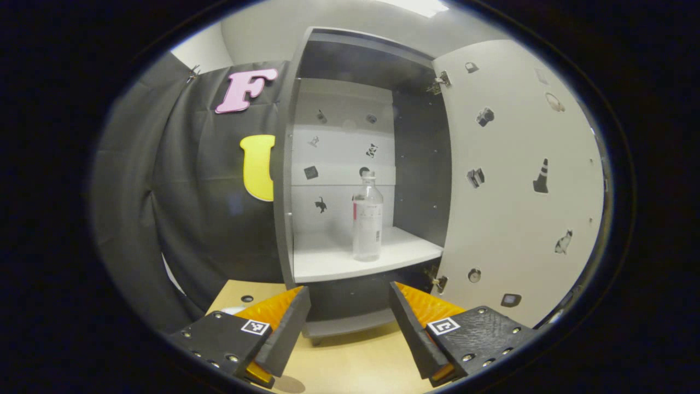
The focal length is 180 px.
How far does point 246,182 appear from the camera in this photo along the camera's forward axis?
2.050 ft

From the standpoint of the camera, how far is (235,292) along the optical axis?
56.7 cm

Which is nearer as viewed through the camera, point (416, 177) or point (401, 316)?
point (401, 316)

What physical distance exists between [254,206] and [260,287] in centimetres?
44.0

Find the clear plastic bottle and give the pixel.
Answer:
(367, 216)

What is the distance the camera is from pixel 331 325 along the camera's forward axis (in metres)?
0.34

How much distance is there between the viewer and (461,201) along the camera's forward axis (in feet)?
1.09

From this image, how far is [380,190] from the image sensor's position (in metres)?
0.62

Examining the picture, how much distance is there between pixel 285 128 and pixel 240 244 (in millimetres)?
665

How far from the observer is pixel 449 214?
14.66 inches

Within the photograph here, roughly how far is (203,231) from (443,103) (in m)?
1.03

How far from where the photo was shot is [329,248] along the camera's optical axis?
43.1cm

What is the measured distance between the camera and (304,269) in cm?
31.4

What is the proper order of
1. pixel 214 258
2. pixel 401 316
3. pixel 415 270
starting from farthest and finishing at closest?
pixel 214 258, pixel 415 270, pixel 401 316

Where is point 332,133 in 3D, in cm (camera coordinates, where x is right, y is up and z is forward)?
(-5.5, 25.4, 54.8)

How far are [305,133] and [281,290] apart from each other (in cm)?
74.8

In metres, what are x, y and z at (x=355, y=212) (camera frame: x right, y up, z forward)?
(0.013, -0.028, 0.361)

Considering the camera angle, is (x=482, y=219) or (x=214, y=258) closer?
(x=482, y=219)
